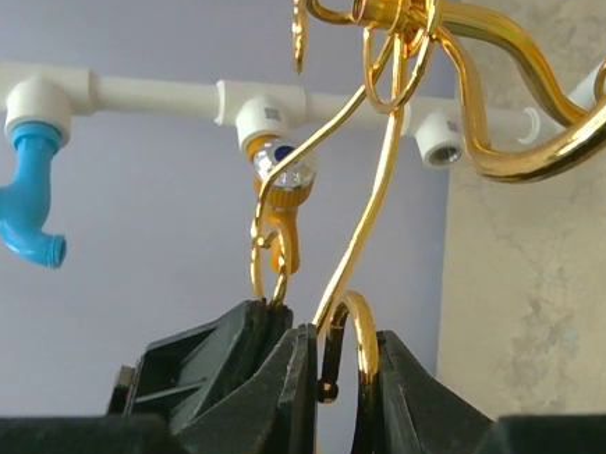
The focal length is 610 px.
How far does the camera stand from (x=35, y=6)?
631 millimetres

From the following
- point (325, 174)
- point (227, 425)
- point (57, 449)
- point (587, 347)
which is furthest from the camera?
point (325, 174)

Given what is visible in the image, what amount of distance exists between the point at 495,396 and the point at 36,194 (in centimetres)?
50.2

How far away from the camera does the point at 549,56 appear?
1.871 feet

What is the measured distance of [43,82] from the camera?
1.321 ft

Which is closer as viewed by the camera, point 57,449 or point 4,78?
point 57,449

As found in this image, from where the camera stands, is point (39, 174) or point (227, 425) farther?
point (39, 174)

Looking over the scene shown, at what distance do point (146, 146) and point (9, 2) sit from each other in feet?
0.63

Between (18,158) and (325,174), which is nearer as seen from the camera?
(18,158)

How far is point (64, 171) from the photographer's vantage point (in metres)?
0.65

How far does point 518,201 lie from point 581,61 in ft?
0.51

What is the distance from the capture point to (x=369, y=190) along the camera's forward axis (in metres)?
0.74

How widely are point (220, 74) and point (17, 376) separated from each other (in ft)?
1.27

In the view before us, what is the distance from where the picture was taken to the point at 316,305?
29.06 inches

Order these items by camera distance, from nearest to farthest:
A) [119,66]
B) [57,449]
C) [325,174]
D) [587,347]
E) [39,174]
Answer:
1. [57,449]
2. [39,174]
3. [587,347]
4. [119,66]
5. [325,174]

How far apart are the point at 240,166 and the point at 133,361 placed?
24.7cm

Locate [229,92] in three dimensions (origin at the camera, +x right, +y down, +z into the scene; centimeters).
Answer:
(-5.2, -9.7, 44.1)

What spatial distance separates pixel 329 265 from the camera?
739mm

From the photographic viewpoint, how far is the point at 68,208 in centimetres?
65.7

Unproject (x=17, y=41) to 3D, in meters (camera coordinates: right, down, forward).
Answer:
(-0.287, -0.188, 0.629)

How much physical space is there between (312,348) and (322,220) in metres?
0.61

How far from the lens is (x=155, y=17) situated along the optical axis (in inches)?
26.02

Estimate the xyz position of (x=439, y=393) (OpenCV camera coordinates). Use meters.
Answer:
(0.021, 0.026, 0.092)
